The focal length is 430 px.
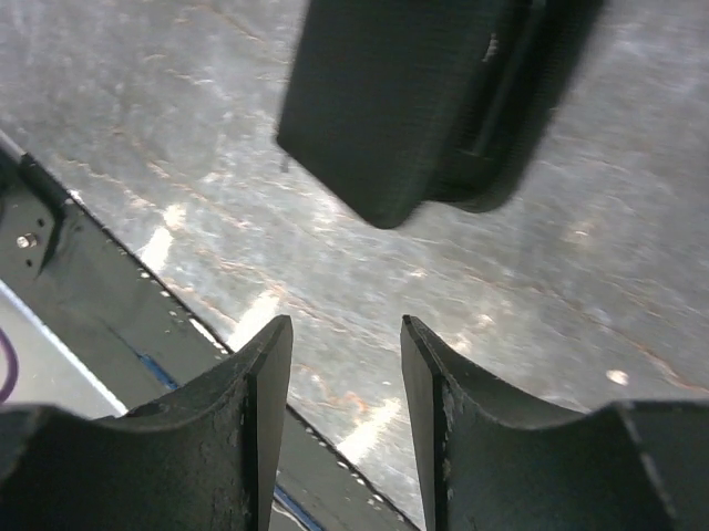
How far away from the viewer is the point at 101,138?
0.268 metres

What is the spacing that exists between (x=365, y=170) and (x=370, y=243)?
6.5 centimetres

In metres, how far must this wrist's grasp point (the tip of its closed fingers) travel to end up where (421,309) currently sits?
0.076

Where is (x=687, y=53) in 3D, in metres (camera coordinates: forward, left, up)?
(0.149, -0.116, 0.074)

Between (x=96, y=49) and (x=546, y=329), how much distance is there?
0.287 m

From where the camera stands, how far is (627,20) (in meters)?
0.152

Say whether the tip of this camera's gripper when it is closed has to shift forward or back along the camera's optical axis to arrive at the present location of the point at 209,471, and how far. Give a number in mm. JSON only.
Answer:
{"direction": "back", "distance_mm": 86}

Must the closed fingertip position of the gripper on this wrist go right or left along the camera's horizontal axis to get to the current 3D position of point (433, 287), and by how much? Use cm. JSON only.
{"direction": "right", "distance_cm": 4.1}

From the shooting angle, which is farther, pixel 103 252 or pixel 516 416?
pixel 103 252

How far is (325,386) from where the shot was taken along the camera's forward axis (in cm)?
25.5

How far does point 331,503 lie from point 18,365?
0.310 m

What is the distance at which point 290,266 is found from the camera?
23.9cm

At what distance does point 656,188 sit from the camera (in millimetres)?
163

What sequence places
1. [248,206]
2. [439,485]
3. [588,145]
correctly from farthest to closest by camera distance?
[248,206]
[588,145]
[439,485]

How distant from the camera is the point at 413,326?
13.3 cm

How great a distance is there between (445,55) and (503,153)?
0.059m

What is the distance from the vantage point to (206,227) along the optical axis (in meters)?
0.255

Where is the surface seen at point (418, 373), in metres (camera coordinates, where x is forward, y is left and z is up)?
(0.115, -0.017, -0.028)

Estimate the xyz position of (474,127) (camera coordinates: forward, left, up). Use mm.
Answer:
(173, -49, 56)

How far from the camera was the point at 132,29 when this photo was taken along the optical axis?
0.235 meters

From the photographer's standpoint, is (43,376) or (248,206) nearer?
(248,206)

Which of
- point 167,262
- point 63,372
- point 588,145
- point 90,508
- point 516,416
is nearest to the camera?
point 90,508

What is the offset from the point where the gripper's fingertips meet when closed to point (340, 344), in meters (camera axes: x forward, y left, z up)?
(0.093, 0.005, -0.023)

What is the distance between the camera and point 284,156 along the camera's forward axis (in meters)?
0.222

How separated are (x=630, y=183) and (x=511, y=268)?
0.057 m

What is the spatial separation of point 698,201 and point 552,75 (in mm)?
72
